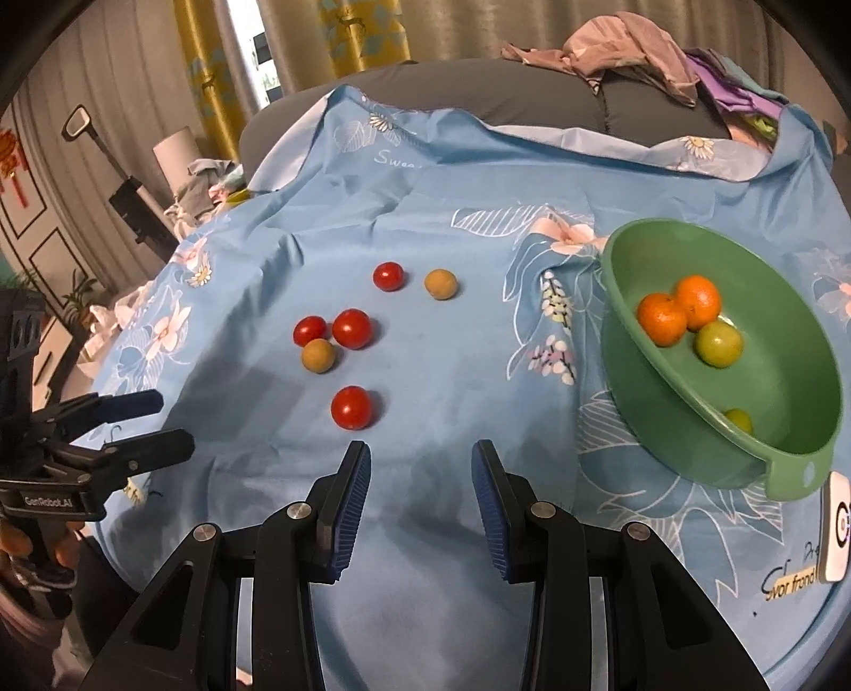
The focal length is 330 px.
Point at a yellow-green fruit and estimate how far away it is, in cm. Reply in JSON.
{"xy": [317, 356], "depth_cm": 23.3}
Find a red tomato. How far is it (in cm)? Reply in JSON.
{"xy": [350, 406], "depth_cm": 19.7}
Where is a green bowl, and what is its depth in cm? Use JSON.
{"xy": [672, 399], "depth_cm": 11.5}
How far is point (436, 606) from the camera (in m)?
0.131
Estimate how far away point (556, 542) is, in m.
0.066
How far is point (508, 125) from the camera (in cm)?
43.3
